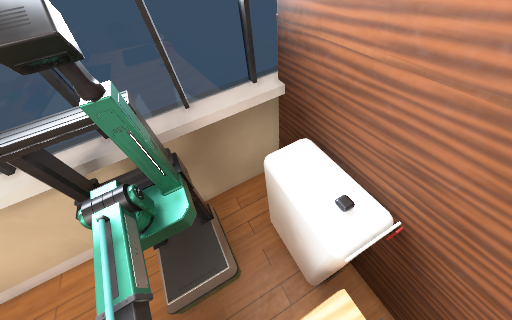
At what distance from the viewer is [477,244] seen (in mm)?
544

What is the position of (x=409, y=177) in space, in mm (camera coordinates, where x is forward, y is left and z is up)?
(645, -527, -60)

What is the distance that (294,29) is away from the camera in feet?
2.737

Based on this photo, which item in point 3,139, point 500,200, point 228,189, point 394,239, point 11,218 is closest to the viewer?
point 500,200

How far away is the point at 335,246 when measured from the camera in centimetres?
66.2

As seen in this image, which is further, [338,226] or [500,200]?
[338,226]

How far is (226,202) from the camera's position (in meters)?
1.758

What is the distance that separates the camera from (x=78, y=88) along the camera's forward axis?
1.537 ft

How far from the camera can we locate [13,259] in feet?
3.988

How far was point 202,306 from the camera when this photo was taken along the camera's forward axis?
4.195 ft

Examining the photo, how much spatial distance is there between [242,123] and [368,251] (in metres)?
1.121

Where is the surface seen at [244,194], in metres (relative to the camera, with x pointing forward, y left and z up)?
(1.792, 0.110, -0.329)

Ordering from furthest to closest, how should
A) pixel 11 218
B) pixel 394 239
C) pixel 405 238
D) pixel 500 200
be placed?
pixel 11 218
pixel 394 239
pixel 405 238
pixel 500 200

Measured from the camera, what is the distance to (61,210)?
1148mm

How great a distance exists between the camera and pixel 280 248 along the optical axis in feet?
4.780

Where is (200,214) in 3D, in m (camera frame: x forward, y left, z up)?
(1.299, 0.384, -0.377)

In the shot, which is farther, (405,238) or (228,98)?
(228,98)

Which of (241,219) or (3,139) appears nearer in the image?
(3,139)

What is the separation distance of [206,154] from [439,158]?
124.7 centimetres

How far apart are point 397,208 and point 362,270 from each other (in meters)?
0.726

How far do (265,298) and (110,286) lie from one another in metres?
1.096

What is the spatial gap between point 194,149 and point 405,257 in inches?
51.14

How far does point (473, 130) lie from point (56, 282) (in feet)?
8.340
